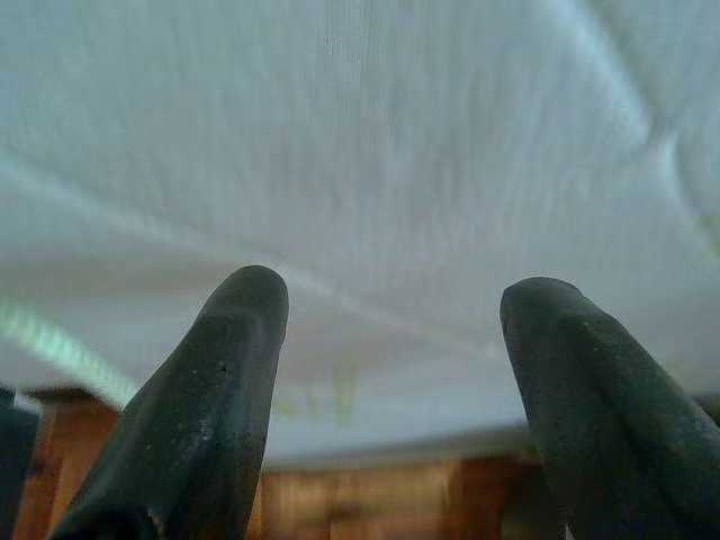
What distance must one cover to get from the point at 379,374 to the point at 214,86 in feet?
0.690

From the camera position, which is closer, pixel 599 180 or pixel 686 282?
pixel 599 180

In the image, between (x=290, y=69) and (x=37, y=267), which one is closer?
(x=290, y=69)

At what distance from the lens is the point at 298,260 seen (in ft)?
0.493

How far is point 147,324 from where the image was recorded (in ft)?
0.614

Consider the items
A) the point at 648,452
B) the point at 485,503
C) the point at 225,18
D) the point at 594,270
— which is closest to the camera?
the point at 648,452

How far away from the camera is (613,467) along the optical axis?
0.199 ft

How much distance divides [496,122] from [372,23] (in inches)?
1.45

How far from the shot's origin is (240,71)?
9.3cm

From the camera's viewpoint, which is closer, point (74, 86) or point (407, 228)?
point (74, 86)

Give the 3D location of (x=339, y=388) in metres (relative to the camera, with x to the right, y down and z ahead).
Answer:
(-0.016, 0.078, 0.306)

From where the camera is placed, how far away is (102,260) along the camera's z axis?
145 millimetres

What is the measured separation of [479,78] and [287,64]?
4.0 centimetres

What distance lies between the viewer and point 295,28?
3.39 inches

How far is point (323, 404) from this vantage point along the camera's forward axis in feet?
1.173

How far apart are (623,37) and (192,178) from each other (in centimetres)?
10.2

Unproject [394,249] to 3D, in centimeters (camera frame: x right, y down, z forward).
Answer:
(1.0, -0.7, 14.7)

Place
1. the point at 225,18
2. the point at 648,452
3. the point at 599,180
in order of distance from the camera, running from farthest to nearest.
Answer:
the point at 599,180, the point at 225,18, the point at 648,452

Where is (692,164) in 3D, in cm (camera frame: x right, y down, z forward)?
(8.7, -2.8, 12.0)

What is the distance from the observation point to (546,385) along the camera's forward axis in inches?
3.15

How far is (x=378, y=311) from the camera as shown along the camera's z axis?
18.8 cm

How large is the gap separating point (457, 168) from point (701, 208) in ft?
0.265

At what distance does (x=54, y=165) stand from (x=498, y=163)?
0.363 ft
